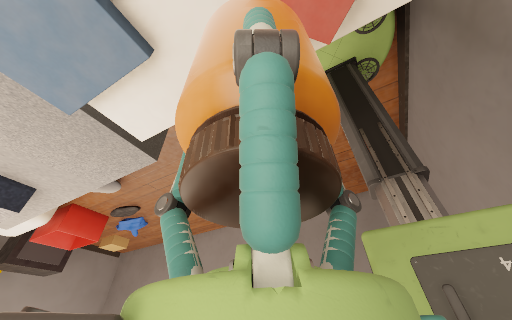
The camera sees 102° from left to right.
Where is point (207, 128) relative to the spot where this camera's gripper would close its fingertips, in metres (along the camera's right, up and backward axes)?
(-0.020, -0.013, 0.048)

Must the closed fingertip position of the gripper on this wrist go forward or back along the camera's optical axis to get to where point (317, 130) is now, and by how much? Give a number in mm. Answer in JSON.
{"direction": "back", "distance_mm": 45}

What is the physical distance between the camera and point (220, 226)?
3046mm

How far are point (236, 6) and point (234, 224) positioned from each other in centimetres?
13.2

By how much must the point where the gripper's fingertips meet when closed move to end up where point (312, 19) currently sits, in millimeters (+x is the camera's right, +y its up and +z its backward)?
(71, 154, -138)

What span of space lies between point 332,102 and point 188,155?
0.223 feet

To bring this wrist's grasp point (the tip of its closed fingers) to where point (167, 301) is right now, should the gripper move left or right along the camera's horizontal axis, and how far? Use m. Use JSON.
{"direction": "left", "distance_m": 0.017}

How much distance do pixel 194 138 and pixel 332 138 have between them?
0.070 metres

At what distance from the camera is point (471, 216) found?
0.328 meters

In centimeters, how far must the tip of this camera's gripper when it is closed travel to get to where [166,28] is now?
28.3

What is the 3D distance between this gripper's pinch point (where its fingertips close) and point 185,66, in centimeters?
29.0

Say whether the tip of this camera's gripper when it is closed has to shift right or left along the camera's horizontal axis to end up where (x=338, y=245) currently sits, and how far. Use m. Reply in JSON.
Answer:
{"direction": "right", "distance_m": 0.037}

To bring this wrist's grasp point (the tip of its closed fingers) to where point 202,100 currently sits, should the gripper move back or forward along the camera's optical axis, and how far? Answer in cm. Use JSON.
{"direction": "back", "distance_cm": 3.9}

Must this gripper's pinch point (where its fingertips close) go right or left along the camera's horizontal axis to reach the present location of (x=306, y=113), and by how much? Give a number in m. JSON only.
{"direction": "right", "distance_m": 0.021}

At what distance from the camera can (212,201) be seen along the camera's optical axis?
93 mm

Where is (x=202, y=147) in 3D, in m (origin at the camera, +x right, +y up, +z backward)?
(-0.020, 0.005, -0.077)

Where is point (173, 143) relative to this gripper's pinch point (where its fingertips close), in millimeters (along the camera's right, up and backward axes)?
(-672, 109, -1573)

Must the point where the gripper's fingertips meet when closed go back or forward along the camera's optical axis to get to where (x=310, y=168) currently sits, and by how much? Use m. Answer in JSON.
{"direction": "back", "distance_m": 0.053}

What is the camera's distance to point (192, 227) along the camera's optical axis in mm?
3049

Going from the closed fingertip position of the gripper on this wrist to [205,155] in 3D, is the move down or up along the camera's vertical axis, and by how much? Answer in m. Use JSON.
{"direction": "down", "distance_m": 0.024}
